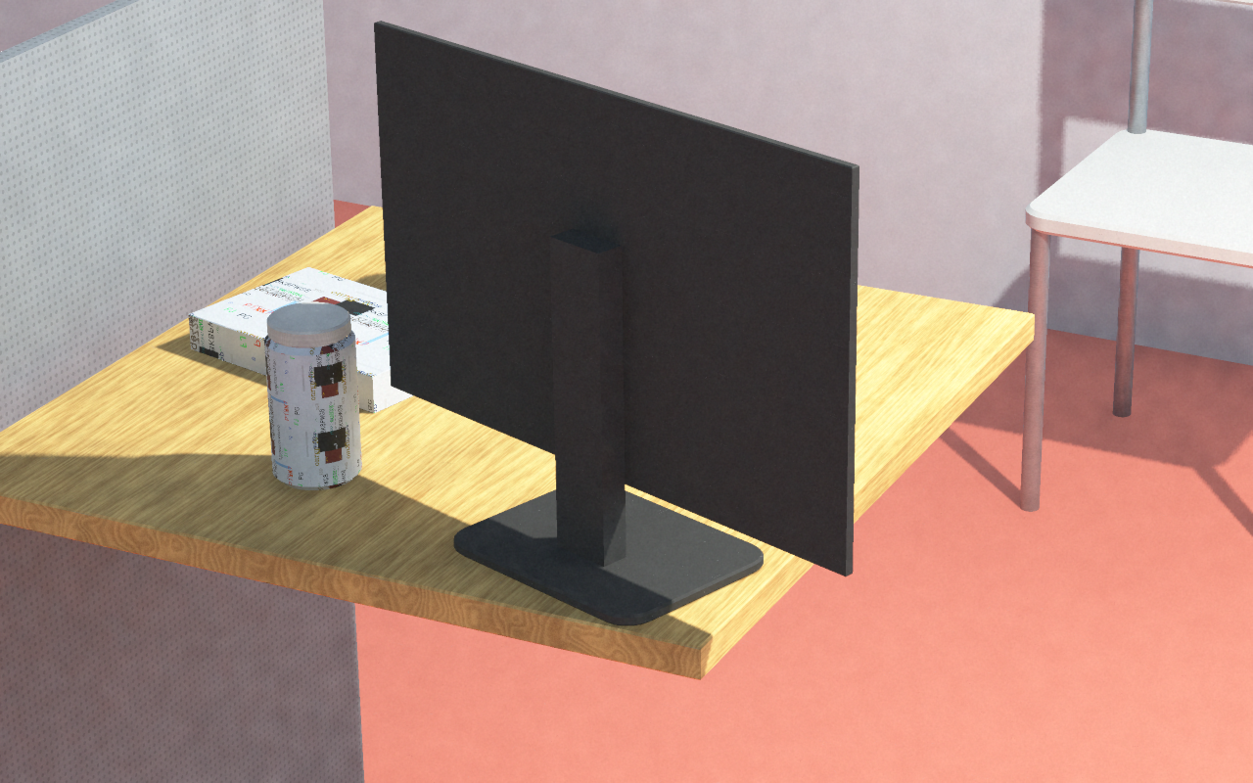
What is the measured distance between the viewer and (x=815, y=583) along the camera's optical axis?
14.294ft

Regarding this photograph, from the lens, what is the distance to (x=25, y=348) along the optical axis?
115.66 inches

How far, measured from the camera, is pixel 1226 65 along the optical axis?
488.4cm

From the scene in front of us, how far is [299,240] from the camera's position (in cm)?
334.8

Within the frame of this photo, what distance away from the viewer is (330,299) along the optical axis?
9.895 ft

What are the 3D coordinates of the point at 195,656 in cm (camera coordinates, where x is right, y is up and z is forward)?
(-45.2, -27.7, 329.9)

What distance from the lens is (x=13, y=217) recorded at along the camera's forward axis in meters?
2.886

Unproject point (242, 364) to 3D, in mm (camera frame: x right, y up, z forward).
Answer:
(-361, 25, 2956)

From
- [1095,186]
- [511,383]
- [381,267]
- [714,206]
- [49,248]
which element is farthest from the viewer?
[1095,186]

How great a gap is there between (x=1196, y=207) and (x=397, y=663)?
4.195 ft

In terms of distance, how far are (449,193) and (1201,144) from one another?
2.284 metres

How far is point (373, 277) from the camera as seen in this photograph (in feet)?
10.397

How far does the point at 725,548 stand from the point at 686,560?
38 millimetres

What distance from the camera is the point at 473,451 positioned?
109.27 inches

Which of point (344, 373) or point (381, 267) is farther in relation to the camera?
point (381, 267)

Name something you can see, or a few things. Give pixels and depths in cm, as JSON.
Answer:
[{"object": "monitor", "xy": [622, 321], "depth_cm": 247.5}]

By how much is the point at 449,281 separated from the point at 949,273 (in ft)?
8.926

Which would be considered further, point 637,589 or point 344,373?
point 344,373
